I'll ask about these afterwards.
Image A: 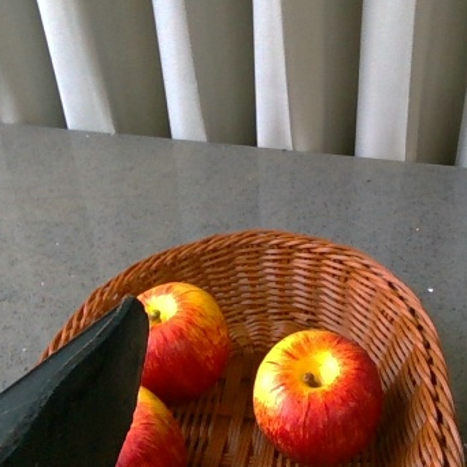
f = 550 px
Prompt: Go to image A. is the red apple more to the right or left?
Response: right

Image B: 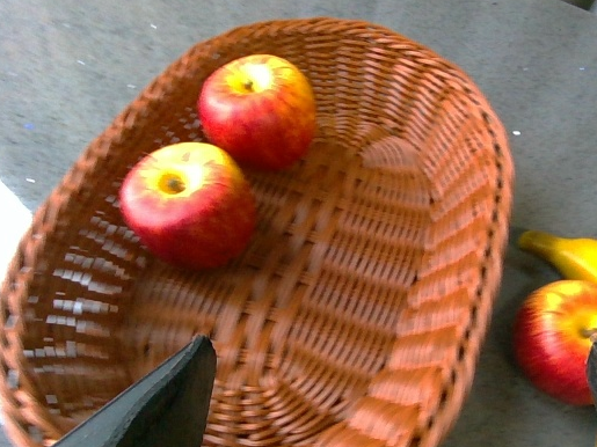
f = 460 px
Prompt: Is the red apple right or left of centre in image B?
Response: left

